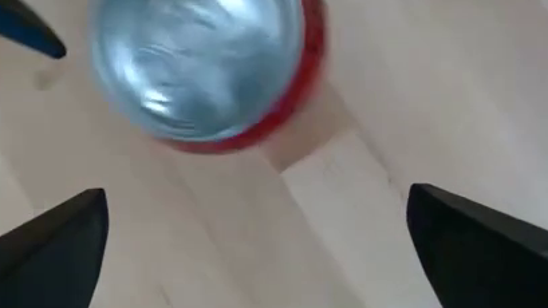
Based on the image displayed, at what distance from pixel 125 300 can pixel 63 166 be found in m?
0.087

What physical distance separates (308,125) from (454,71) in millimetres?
70

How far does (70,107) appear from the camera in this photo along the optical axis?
23.8cm

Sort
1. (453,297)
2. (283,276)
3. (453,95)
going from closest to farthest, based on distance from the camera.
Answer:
(453,297)
(453,95)
(283,276)

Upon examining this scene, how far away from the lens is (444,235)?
0.098 m

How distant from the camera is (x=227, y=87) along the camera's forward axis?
106mm

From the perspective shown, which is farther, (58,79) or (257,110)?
(58,79)

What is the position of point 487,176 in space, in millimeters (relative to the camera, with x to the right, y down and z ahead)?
(96, 10, 213)

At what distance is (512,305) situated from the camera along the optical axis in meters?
0.082

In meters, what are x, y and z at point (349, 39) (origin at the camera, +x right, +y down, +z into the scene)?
(0.035, -0.055, 0.213)

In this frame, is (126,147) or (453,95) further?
(126,147)

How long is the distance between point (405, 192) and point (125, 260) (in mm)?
157

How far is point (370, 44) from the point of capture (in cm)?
21.2

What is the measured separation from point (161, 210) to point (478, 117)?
165 mm

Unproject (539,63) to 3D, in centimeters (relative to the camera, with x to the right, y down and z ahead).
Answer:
(11.4, -4.0, 20.4)

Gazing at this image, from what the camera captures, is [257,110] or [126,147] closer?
[257,110]

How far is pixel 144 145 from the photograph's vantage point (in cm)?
23.4

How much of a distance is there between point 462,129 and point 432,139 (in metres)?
0.014

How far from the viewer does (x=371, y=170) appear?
8.65 inches

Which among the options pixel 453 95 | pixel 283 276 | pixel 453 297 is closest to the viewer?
pixel 453 297

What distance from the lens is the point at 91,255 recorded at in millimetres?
92

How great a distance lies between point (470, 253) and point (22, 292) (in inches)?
3.21

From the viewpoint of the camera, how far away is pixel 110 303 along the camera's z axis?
250mm
